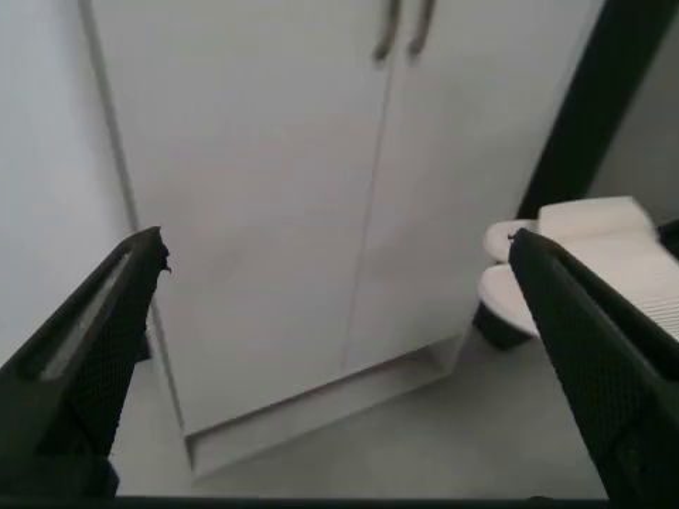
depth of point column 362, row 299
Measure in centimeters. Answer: Around 51.4 centimeters.
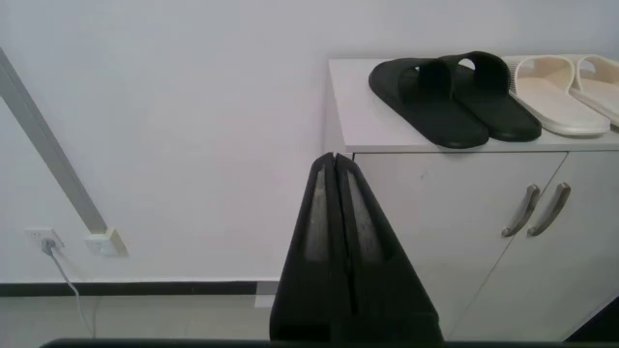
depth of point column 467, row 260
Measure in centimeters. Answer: Around 40.3 centimeters.
